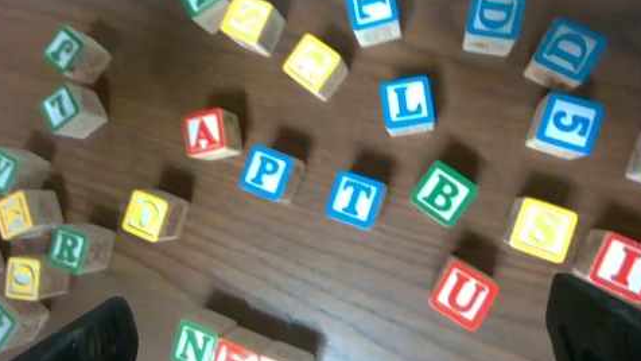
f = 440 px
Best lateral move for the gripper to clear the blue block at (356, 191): left.
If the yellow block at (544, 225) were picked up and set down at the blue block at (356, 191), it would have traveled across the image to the left.
